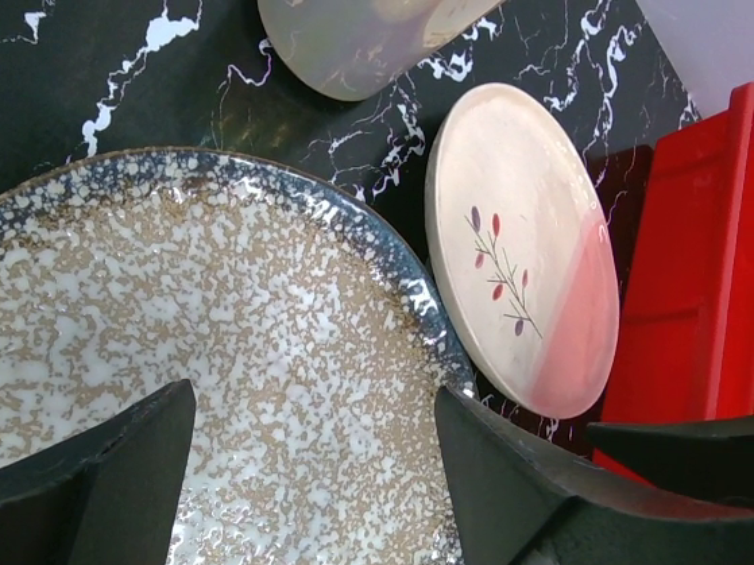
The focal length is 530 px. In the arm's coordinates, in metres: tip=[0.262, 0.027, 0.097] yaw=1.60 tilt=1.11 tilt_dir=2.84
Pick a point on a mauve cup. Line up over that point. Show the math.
Mauve cup: at (347, 47)
Spot straight below the gripper: (211, 398)
Offset right in the picture ≈ 0.042 m
Offset up in the picture ≈ 0.154 m
Picture right, in the arm's axes = (cos(yaw), sin(yaw)) = (cos(1.60), sin(1.60)) = (-0.029, 1.000)
Picture up, in the arm's axes = (-sin(yaw), cos(yaw)) = (-1.000, -0.029)
Move = offset right × picture right + offset up × picture up = 0.042 × (-0.029, 1.000) + 0.154 × (-1.000, -0.029) = (-0.155, 0.038) m
New position = tip + move = (0.262, 0.027) + (-0.155, 0.038) = (0.107, 0.065) m
Length of the move = √((-0.155)² + 0.038²) = 0.160 m
Lined up to begin with (within 0.02 m)? 0.160 ≥ 0.02, so no
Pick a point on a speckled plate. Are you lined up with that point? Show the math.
Speckled plate: at (128, 273)
Spot straight below the gripper: (211, 398)
Offset right in the picture ≈ -0.036 m
Offset up in the picture ≈ 0.046 m
Picture right, in the arm's axes = (cos(yaw), sin(yaw)) = (cos(1.60), sin(1.60)) = (-0.029, 1.000)
Picture up, in the arm's axes = (-sin(yaw), cos(yaw)) = (-1.000, -0.029)
Move = offset right × picture right + offset up × picture up = -0.036 × (-0.029, 1.000) + 0.046 × (-1.000, -0.029) = (-0.045, -0.037) m
New position = tip + move = (0.262, 0.027) + (-0.045, -0.037) = (0.217, -0.010) m
Length of the move = √((-0.045)² + (-0.037)²) = 0.058 m
Lined up (within 0.02 m)? 0.058 ≥ 0.02, so no
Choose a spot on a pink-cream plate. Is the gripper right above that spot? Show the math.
Pink-cream plate: at (521, 255)
Spot straight below the gripper: (211, 398)
Offset right in the picture ≈ 0.188 m
Offset up in the picture ≈ 0.090 m
Picture right, in the arm's axes = (cos(yaw), sin(yaw)) = (cos(1.60), sin(1.60)) = (-0.029, 1.000)
Picture up, in the arm's axes = (-sin(yaw), cos(yaw)) = (-1.000, -0.029)
Move = offset right × picture right + offset up × picture up = 0.188 × (-0.029, 1.000) + 0.090 × (-1.000, -0.029) = (-0.095, 0.185) m
New position = tip + move = (0.262, 0.027) + (-0.095, 0.185) = (0.167, 0.212) m
Length of the move = √((-0.095)² + 0.185²) = 0.208 m
Lined up (within 0.02 m)? 0.208 ≥ 0.02, so no
